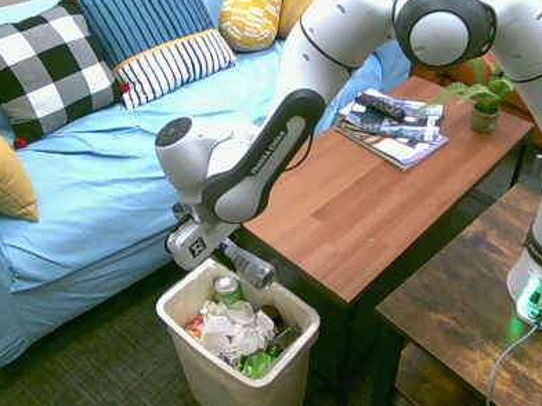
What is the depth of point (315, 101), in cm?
75.9
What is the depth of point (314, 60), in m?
0.755
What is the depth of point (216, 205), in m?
0.815
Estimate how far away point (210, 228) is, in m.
0.982
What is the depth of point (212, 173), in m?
0.838
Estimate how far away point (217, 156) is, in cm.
85.7
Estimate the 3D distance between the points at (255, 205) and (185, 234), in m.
0.192
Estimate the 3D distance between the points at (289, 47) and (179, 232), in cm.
38.9
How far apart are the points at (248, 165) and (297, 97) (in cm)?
12.5
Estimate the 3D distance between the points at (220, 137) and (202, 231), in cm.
19.3
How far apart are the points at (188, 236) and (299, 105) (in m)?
0.347
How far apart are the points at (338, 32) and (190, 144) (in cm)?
29.9
